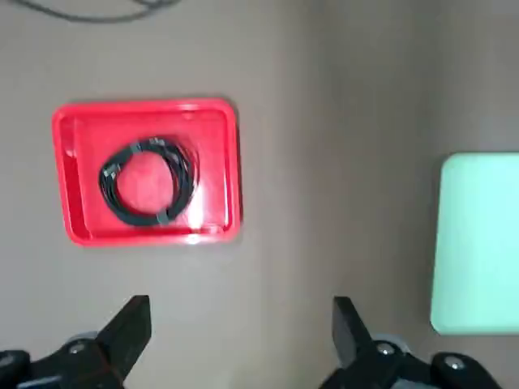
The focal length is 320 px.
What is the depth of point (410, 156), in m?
0.625
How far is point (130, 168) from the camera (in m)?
0.621
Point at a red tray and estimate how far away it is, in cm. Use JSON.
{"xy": [227, 174], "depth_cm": 61.9}
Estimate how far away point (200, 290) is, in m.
0.658
